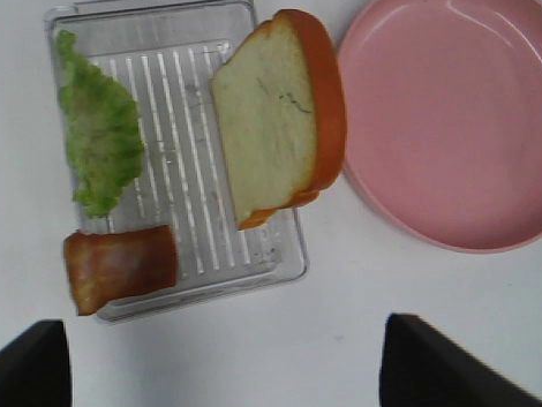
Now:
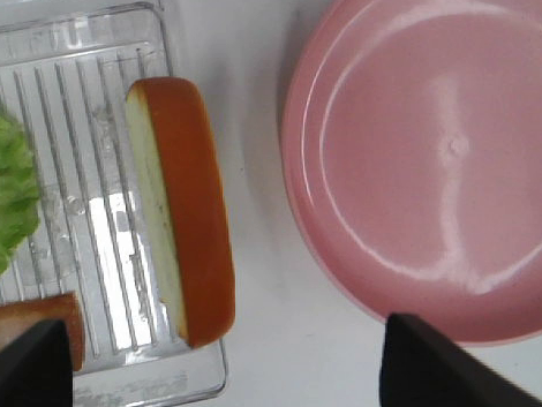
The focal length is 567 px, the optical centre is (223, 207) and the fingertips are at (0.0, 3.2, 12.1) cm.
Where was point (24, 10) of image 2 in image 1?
[149, 5]
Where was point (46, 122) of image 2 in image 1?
[153, 94]
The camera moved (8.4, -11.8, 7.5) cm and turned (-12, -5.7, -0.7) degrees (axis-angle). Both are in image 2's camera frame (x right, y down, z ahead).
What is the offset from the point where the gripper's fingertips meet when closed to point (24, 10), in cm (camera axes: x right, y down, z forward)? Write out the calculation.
Same point in image 1: (149, 5)
Lens distortion: small
Without the rotation = (149, 5) rotated by (12, 5.7, 0.7) degrees = (205, -140)
Parallax in x = 205 - 24 = 181 px
Pixels from centre = 205 - 223 = -18 px
Depth = (focal length * move right - pixels from centre * move ahead) / parallax = (567 * 8.4 - (-18) * 7.5) / 181 = (4762.8 - (-135)) / 181 = 4897.8 / 181 = 27.1 cm
Right of the camera: about -9.4 cm
Down from the camera: about -9.3 cm
From the fingertips = (right, down, depth) - fingertips = (-9.4, -9.3, 27.1) - (0.0, 3.2, 12.1) = (-9.4, -12.5, 15.0) cm
Between the fingers? no
